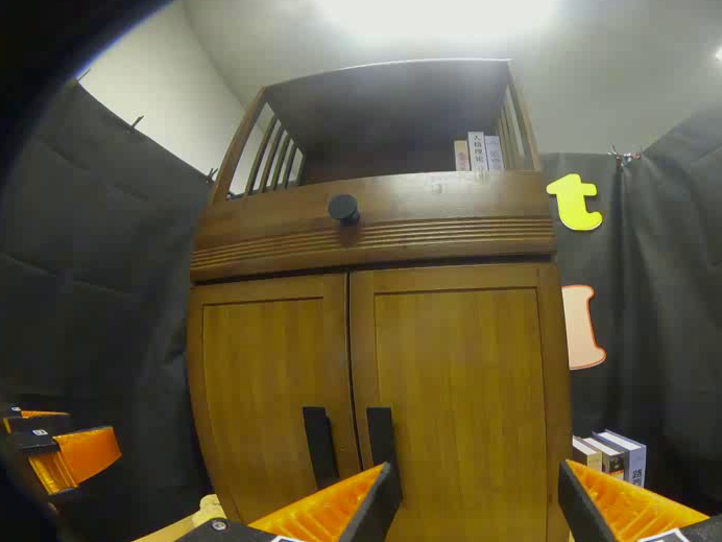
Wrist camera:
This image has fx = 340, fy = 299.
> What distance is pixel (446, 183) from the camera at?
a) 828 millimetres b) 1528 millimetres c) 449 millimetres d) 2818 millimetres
c) 449 millimetres
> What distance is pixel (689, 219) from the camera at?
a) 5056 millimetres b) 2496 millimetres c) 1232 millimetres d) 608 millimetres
d) 608 millimetres
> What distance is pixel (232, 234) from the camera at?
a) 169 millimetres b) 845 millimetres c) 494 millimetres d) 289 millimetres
c) 494 millimetres
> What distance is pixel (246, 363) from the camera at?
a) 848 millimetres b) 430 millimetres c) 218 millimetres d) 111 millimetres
b) 430 millimetres
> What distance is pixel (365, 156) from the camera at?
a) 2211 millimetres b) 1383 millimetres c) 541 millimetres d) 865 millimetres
d) 865 millimetres
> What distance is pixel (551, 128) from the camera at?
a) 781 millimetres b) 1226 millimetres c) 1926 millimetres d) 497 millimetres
b) 1226 millimetres
